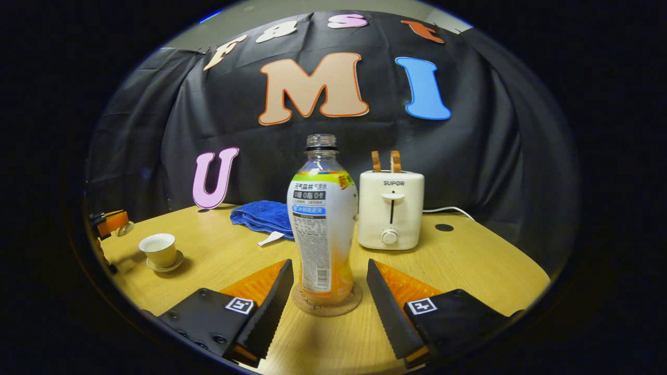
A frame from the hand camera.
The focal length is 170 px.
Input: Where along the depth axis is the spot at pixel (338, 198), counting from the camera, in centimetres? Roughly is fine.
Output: 12 cm.
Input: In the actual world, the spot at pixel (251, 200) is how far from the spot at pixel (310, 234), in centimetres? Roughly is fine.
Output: Best guess: 69 cm.
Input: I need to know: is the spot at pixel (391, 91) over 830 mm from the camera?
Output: no
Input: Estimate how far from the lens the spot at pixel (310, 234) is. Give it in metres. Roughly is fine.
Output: The spot at pixel (310, 234) sits about 0.13 m away.
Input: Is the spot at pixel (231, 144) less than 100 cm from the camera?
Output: yes
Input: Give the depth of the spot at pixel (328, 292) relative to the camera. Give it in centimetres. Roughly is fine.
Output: Approximately 15 cm.
